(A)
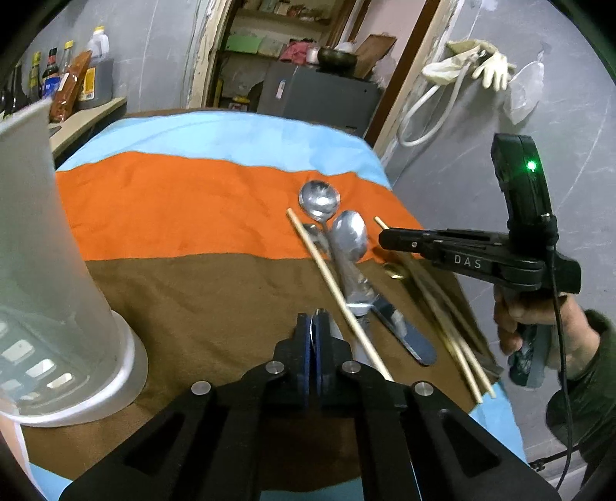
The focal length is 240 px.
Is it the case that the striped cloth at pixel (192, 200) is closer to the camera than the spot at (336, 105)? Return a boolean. True
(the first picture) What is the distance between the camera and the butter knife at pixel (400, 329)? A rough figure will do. The butter knife at pixel (400, 329) sits 6 inches from the camera.
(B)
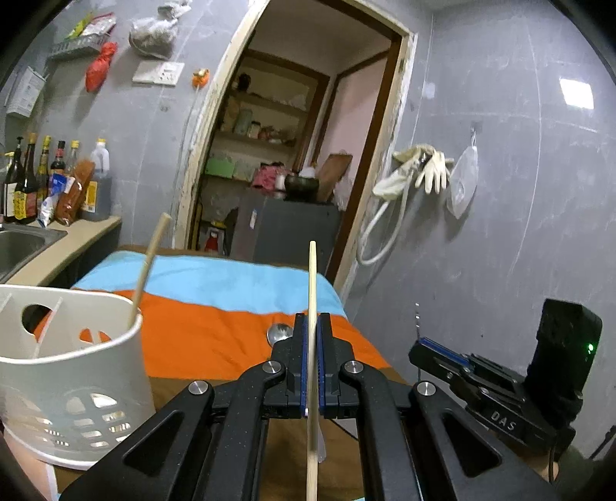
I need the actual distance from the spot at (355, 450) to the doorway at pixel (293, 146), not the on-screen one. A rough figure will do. As the crow flies, the spot at (355, 450) to the doorway at pixel (293, 146) is 87 inches.
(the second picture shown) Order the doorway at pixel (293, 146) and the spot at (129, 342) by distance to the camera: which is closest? Of the spot at (129, 342) and the doorway at pixel (293, 146), the one nearer the lens is the spot at (129, 342).
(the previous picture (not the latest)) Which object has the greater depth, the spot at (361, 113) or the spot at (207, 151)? Of the spot at (361, 113) and the spot at (207, 151), the one sitting further away is the spot at (361, 113).
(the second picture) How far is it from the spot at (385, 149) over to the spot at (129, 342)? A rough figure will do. The Euclidean distance from the spot at (385, 149) to the spot at (129, 342) measures 42 inches.
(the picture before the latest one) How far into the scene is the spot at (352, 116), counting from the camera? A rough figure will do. The spot at (352, 116) is at a depth of 41 inches.
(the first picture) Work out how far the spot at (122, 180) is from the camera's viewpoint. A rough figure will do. The range from the camera to the spot at (122, 180) is 7 inches.
